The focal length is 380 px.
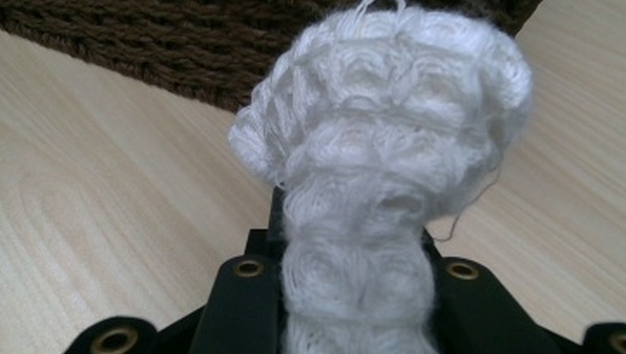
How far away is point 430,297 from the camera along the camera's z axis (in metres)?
0.068

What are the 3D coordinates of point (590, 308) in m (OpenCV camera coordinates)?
(0.114, 0.054, 0.159)

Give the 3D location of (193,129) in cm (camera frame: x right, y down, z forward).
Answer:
(-5.7, -2.3, 17.7)

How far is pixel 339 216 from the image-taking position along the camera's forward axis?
0.069 metres

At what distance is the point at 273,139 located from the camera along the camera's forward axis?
85 mm

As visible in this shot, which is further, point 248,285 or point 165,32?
point 165,32

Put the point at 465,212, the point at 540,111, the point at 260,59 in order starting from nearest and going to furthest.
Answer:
1. the point at 260,59
2. the point at 465,212
3. the point at 540,111

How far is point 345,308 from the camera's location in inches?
2.55

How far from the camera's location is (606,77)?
0.765 ft

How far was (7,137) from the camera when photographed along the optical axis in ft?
0.532

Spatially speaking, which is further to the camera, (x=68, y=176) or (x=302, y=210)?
(x=68, y=176)

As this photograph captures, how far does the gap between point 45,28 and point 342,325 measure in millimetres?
201

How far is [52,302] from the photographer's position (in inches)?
5.21

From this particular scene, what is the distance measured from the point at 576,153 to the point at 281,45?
0.540 ft

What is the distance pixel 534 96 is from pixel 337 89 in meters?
0.192

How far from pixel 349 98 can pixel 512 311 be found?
0.046 m

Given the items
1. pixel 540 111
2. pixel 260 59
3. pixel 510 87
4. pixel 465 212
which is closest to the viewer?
pixel 510 87

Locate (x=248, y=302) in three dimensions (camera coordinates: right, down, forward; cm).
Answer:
(-1.1, 2.2, 6.4)

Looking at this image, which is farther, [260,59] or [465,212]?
[465,212]

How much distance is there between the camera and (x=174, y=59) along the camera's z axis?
0.536ft

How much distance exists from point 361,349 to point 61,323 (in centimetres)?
12.1

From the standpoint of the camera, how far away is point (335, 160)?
7.1 cm

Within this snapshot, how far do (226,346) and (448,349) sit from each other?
36mm
